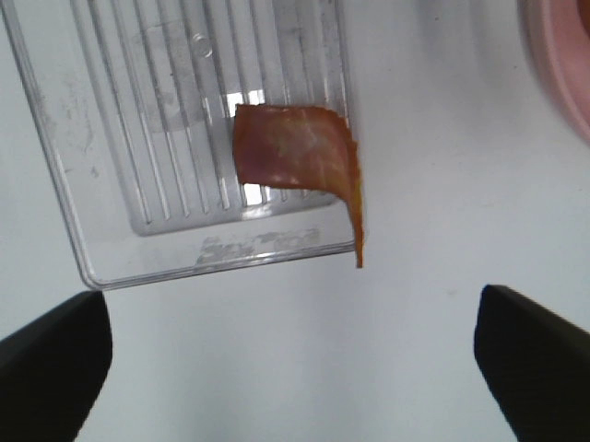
Relative to the camera, the surface at (562,193) sits at a depth of 0.25m.
In camera coordinates, the surface at (211,326) has a depth of 0.27m.
The surface at (533,375) is at a depth of 0.10m.
The surface at (211,326) and the surface at (533,375) are 0.20m apart.
The distance of the surface at (476,265) from the surface at (543,61) is about 0.11m.
Comparing the surface at (543,61) with the surface at (476,265), the object at greater depth is the surface at (476,265).
